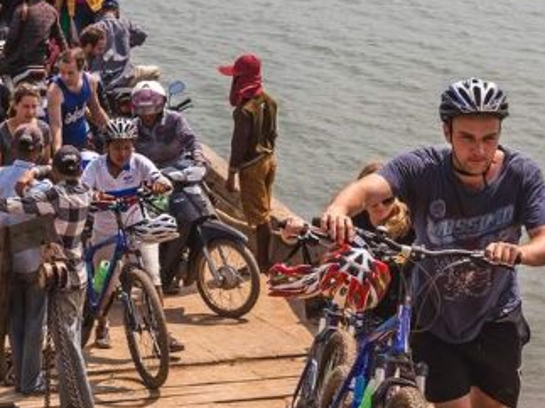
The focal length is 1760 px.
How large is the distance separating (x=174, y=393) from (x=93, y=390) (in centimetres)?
52

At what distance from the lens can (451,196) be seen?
7068 millimetres

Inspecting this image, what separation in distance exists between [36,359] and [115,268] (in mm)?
839

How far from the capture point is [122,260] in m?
11.0

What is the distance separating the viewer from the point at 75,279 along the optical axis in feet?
32.7

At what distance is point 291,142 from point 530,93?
14.7 ft

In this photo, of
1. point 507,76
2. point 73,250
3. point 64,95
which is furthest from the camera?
point 507,76

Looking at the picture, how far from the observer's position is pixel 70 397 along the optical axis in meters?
10.1

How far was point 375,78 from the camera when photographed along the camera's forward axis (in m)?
26.1

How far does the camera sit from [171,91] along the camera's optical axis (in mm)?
13189

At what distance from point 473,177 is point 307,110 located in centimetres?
1758

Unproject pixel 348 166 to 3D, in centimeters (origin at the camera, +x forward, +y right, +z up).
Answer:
(2210, 95, 47)

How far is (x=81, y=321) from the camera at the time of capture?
11.0 m

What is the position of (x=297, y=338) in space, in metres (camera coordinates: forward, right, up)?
(11.66, 0.17, -0.89)

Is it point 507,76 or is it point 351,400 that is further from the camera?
point 507,76

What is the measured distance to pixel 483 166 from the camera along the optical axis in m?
7.00

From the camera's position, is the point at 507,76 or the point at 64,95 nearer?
the point at 64,95

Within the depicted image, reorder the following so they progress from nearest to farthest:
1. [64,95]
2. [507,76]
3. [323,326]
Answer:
[323,326] → [64,95] → [507,76]

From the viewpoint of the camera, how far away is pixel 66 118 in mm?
13222

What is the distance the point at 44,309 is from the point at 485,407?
381cm

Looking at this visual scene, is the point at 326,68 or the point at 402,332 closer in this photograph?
the point at 402,332

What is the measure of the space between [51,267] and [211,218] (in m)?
2.57

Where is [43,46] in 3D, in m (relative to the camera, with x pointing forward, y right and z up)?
(15.74, -2.06, 1.42)
